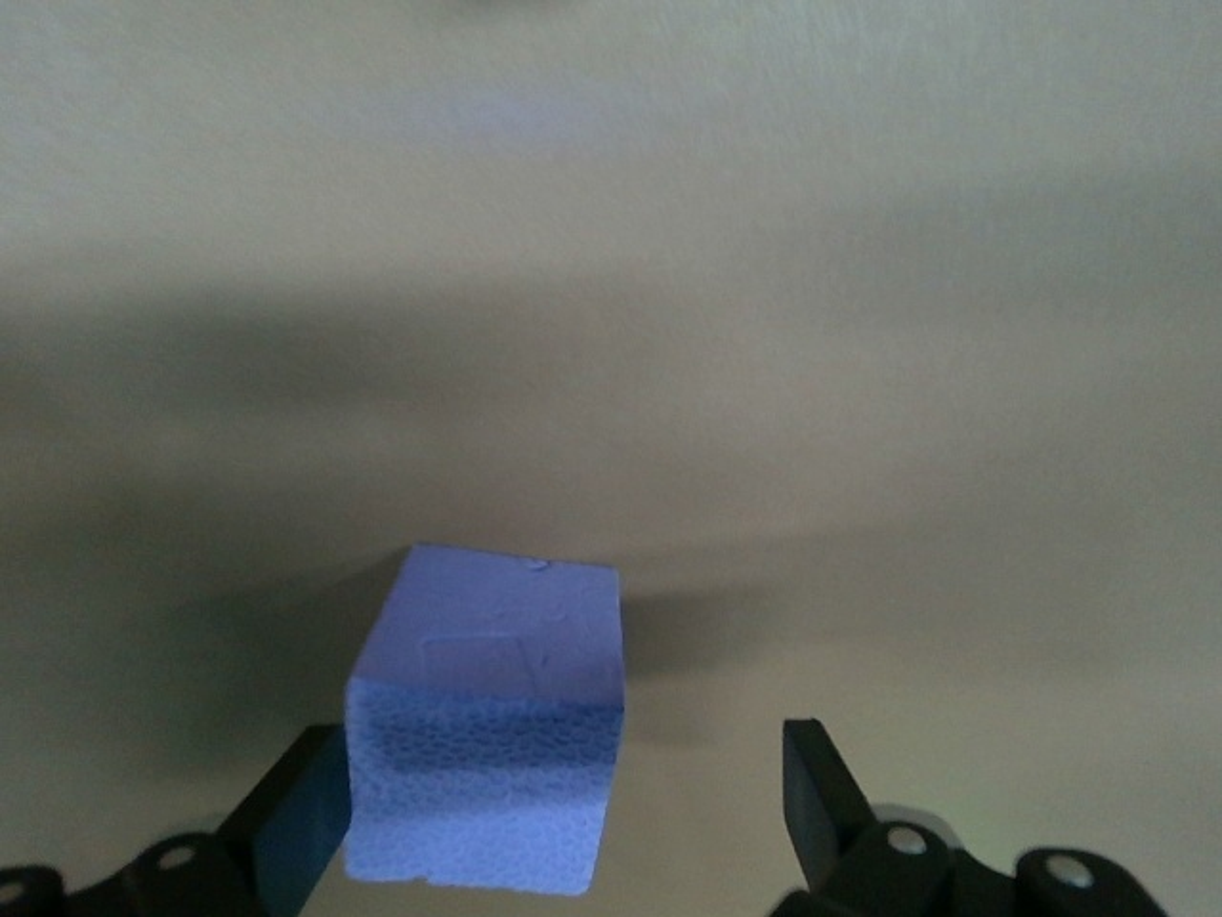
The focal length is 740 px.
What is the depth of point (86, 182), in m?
0.165
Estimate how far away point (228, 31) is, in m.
0.155
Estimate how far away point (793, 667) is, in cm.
22.4
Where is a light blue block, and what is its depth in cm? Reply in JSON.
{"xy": [485, 688], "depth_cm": 14.9}
